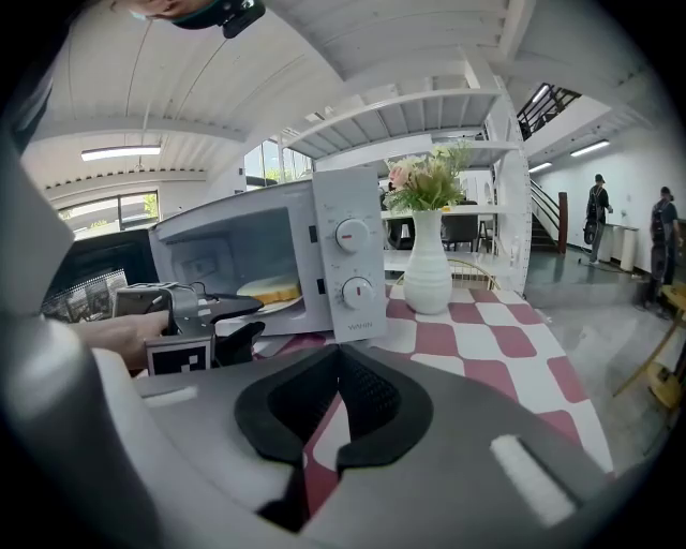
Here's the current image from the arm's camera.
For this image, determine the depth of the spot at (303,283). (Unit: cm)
Roughly 24 centimeters.
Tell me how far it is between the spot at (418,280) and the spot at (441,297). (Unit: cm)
Around 6 centimeters.
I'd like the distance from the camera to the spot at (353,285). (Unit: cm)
I'd estimate 20 centimeters.
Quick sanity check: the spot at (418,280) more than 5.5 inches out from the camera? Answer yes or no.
Yes.
